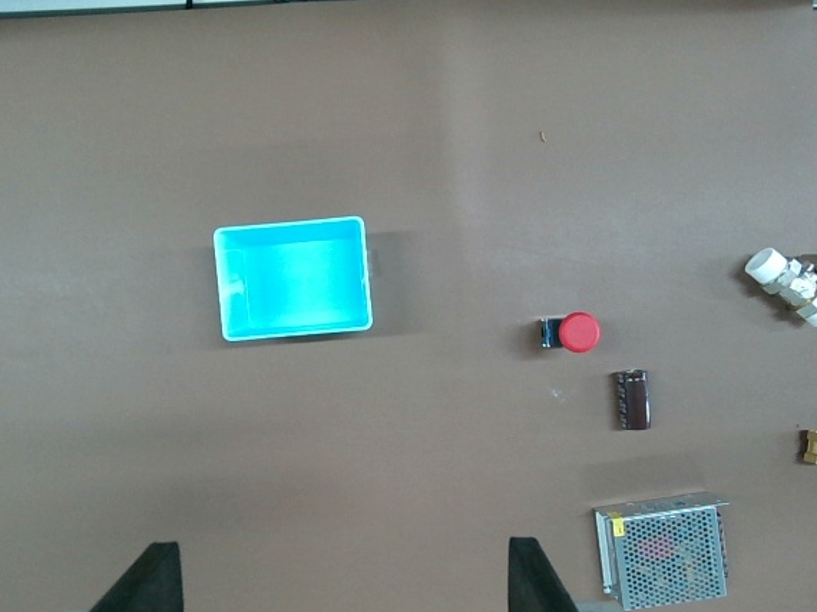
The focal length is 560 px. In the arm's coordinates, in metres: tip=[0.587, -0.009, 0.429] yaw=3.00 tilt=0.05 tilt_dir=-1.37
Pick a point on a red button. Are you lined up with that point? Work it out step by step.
Red button: at (581, 330)
Spot straight below the gripper: (381, 382)
Offset right in the image ≈ 0.194 m
Offset up in the image ≈ 0.054 m
Image right, in the arm's axes = (cos(yaw), sin(yaw)) = (cos(3.00), sin(3.00)) = (-0.990, 0.141)
Image up, in the arm's axes = (-sin(yaw), cos(yaw)) = (-0.141, -0.990)
Move = offset right × image right + offset up × image up = 0.194 × (-0.990, 0.141) + 0.054 × (-0.141, -0.990) = (-0.200, -0.026) m
Target = tip + move = (0.587, -0.009) + (-0.200, -0.026) = (0.387, -0.035) m
Distance to move = √((-0.200)² + (-0.026)²) = 0.202 m
Lined up (within 0.02 m)? 0.202 ≥ 0.02, so no
